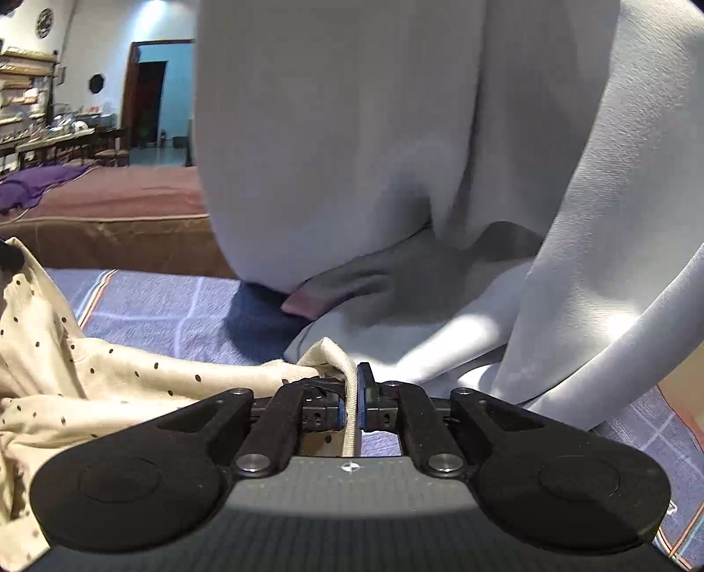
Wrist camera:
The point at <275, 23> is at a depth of 136 mm.
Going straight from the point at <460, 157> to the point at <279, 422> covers 209 mm.
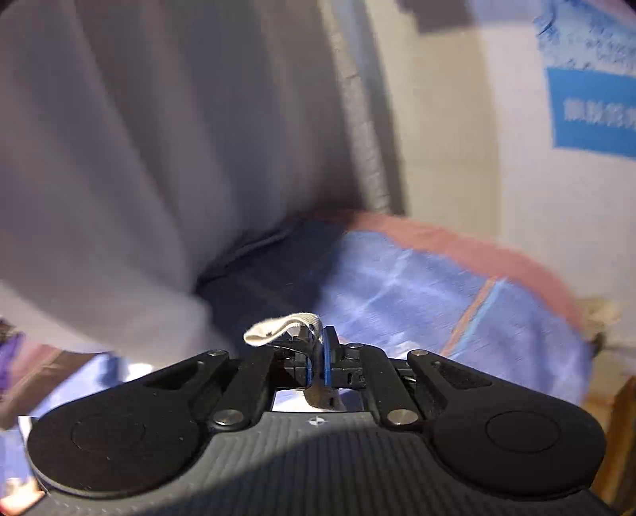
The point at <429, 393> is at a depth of 67 mm.
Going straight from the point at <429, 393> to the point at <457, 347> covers 296 mm.
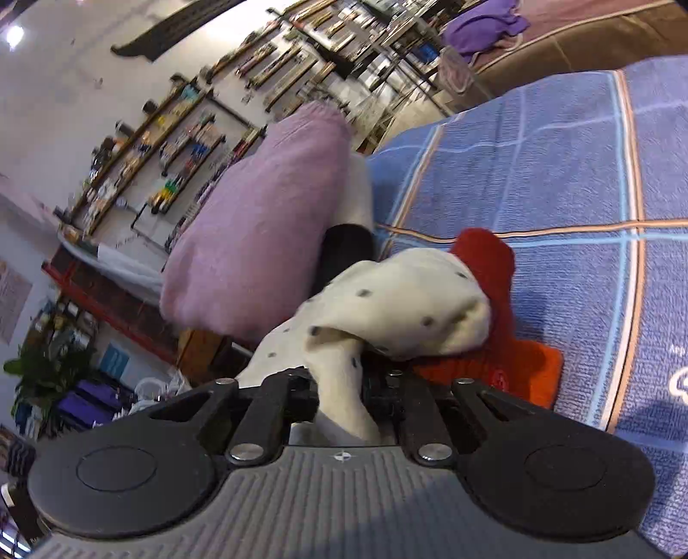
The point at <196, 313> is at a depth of 394 mm.
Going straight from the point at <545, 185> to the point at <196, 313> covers 458 mm.
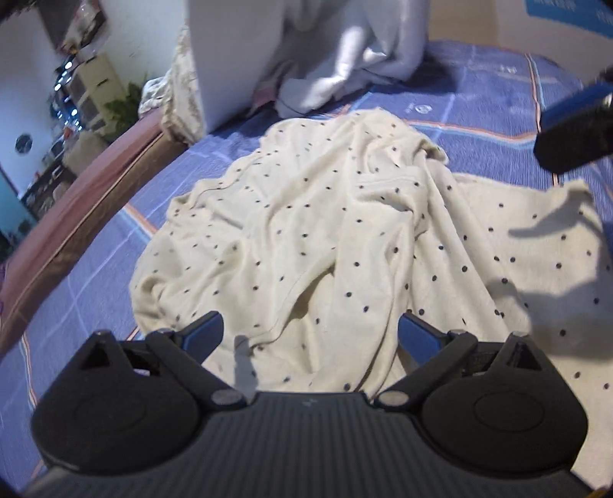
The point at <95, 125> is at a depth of 1846 mm.
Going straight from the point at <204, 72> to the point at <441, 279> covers 395 mm.
